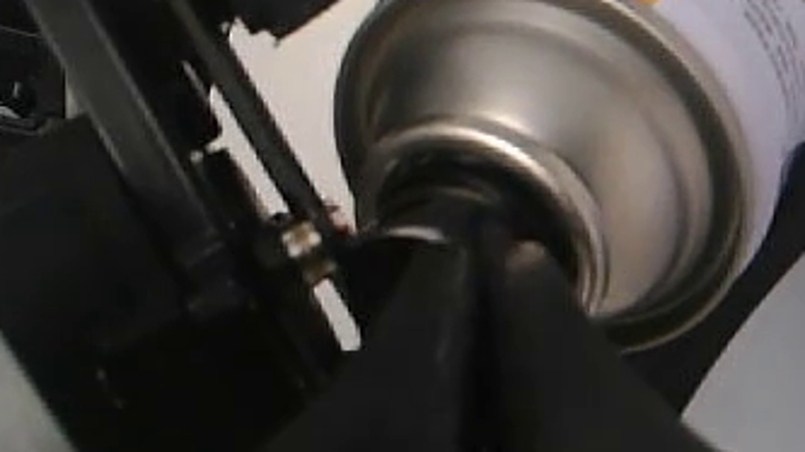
- L/R offset from the fingertips to the can at pixel (620, 35): right: 16 mm
- gripper approach offset of the can at pixel (620, 35): 26 mm
- Up/down to aim the gripper at the can at pixel (620, 35) (camera frame): up
